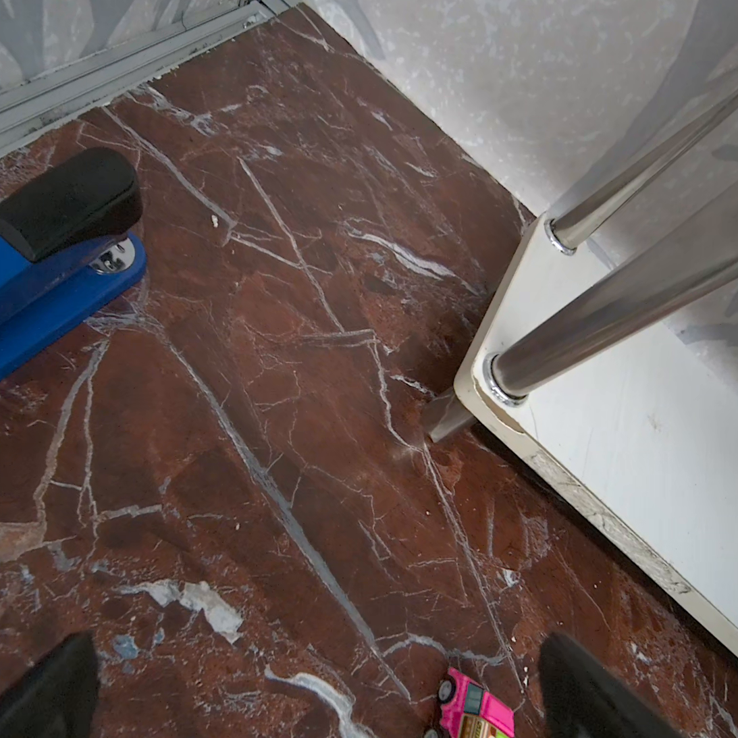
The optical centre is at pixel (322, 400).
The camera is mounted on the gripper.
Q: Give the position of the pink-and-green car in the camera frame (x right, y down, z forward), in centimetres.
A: 6.8, 14.0, 20.4
